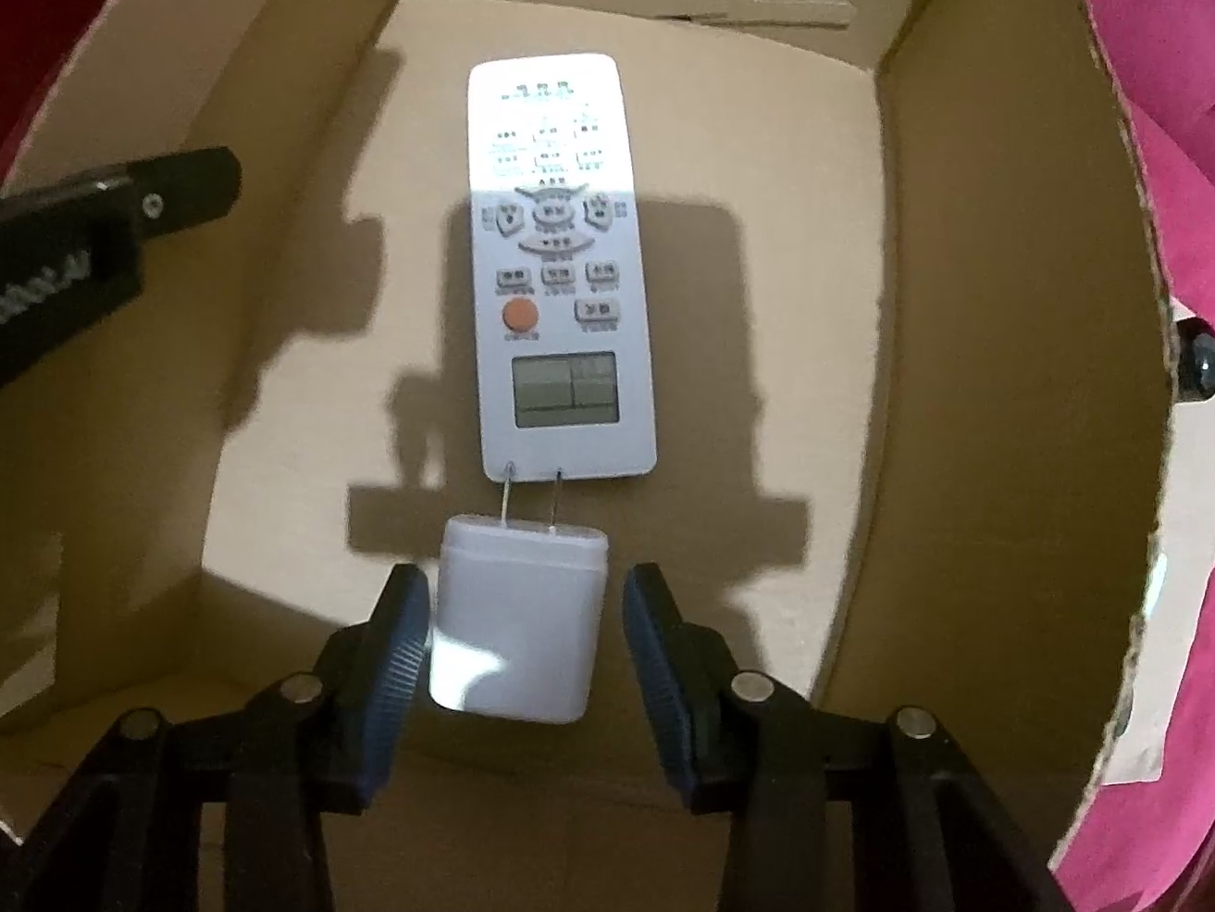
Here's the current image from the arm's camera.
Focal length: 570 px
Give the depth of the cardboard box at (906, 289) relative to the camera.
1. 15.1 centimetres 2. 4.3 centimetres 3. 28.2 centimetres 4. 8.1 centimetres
1
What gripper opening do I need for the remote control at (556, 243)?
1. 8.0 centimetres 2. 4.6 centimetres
2
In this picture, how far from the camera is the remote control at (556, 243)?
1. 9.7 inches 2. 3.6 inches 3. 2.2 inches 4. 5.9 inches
4
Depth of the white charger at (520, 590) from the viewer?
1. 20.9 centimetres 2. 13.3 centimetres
2
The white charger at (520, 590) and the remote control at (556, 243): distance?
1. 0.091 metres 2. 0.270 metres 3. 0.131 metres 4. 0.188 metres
1
